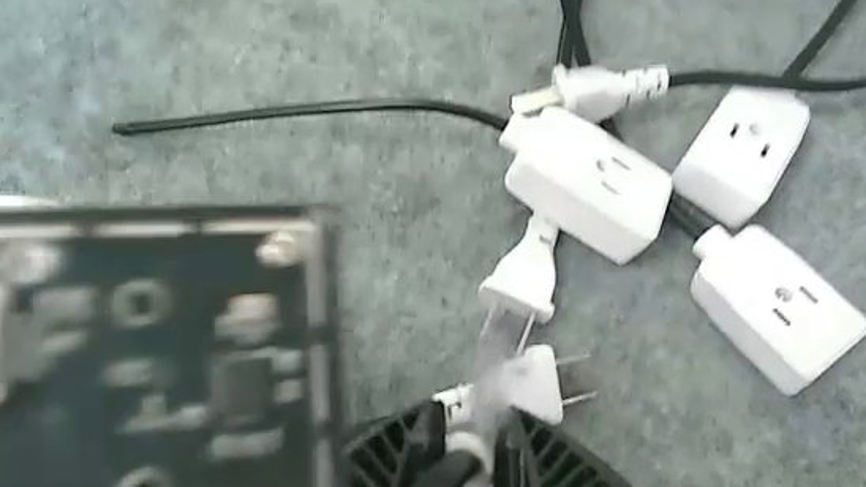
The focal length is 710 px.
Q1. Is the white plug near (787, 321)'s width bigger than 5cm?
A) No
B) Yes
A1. A

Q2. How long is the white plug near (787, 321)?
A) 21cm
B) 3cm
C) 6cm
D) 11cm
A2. C

